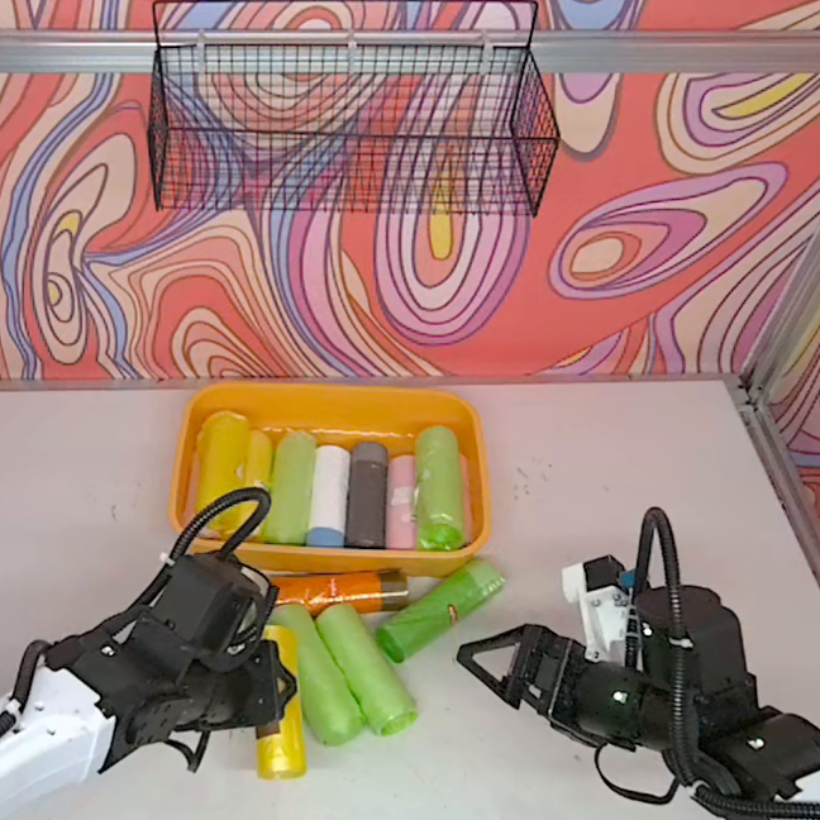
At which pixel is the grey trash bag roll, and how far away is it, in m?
(368, 467), 1.087 m
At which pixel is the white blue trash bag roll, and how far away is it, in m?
(329, 521), 1.043 m
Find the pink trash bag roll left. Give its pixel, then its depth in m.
(400, 470), 1.079 m
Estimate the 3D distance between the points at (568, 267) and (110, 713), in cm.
83.3
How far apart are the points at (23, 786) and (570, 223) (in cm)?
88.4
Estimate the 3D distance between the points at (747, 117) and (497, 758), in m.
0.723
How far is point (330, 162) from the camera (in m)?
1.031
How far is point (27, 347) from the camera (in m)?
1.212
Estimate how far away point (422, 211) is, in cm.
108.6
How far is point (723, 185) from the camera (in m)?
1.050
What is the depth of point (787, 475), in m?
1.186
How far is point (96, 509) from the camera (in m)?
1.107
